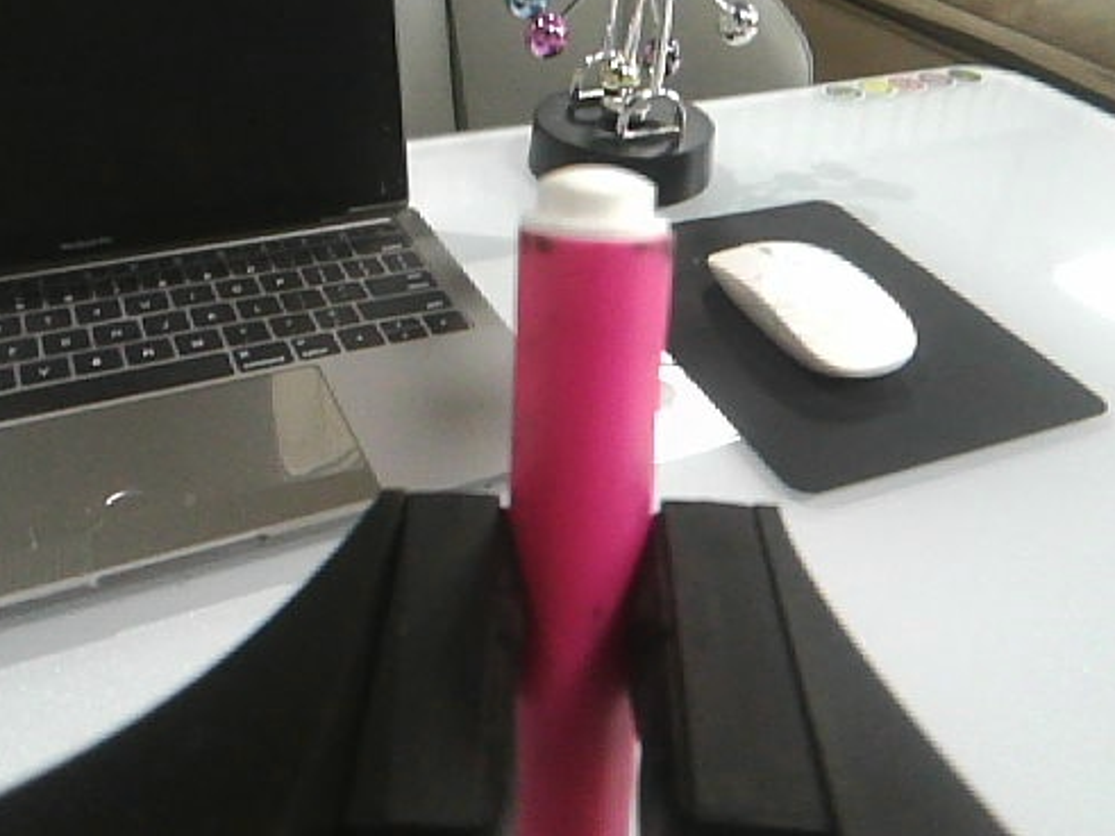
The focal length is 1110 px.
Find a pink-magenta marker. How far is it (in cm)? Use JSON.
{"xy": [598, 239], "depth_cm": 9.7}
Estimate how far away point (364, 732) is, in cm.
8.1
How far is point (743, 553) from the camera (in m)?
0.10
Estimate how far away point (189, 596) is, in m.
0.36
